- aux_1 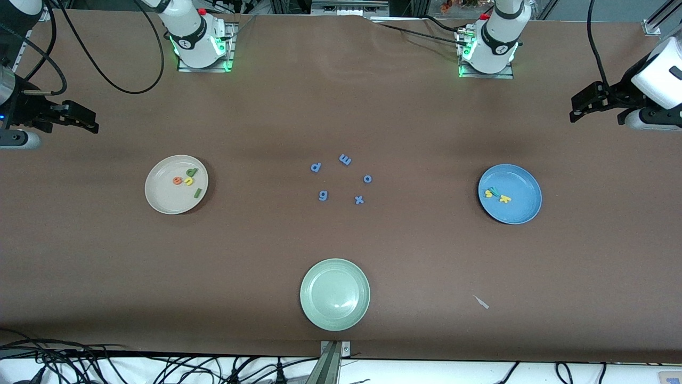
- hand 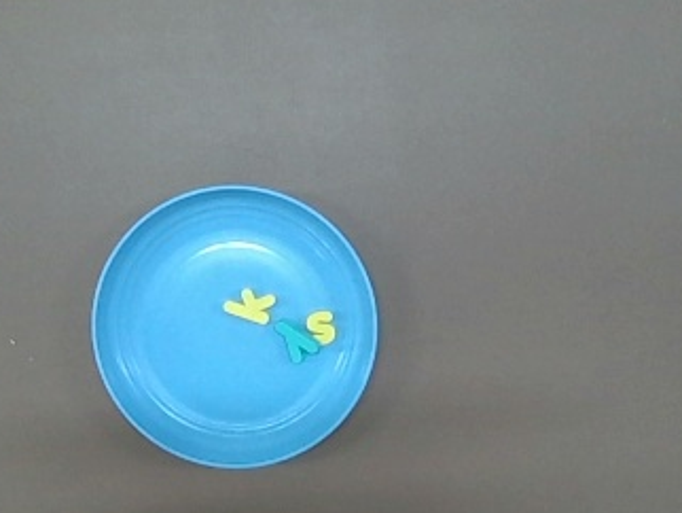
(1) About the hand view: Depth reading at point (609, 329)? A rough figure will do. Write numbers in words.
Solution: Sixty centimetres.
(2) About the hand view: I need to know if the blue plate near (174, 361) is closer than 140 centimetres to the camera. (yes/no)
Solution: Yes.
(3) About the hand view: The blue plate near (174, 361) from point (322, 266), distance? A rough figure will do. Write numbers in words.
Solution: Twelve centimetres.
